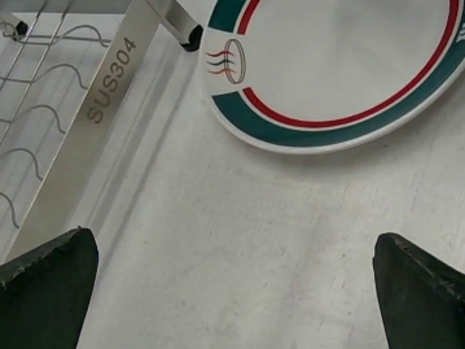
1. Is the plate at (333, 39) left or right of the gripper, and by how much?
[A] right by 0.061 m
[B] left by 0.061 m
[A]
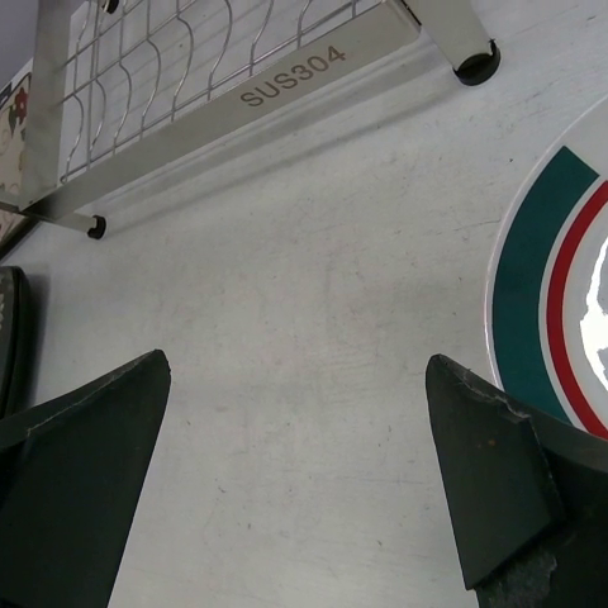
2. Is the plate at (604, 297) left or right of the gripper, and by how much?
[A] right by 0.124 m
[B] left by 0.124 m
[A]
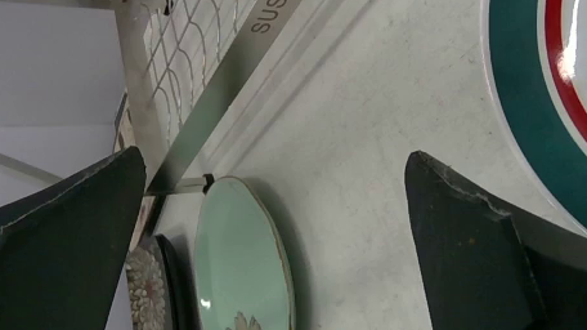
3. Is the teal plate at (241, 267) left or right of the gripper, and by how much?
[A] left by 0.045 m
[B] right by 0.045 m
[A]
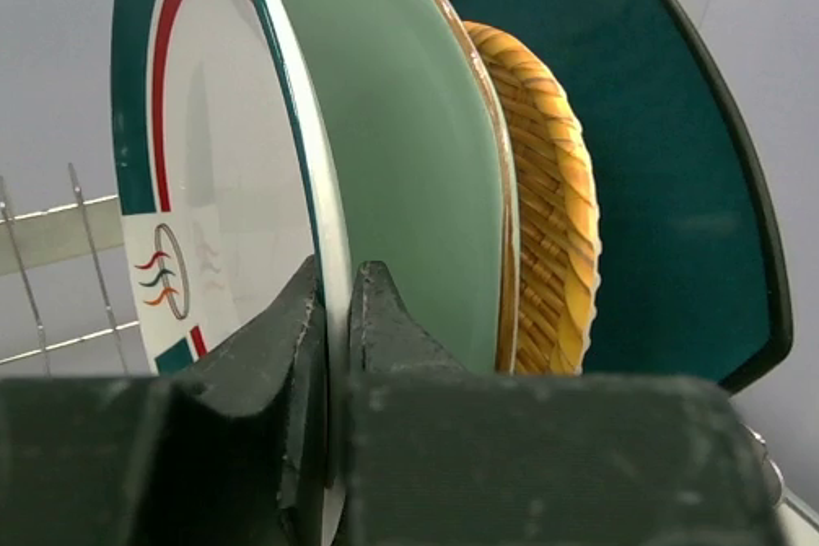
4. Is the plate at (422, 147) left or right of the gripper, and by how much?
Right by 0.017 m.
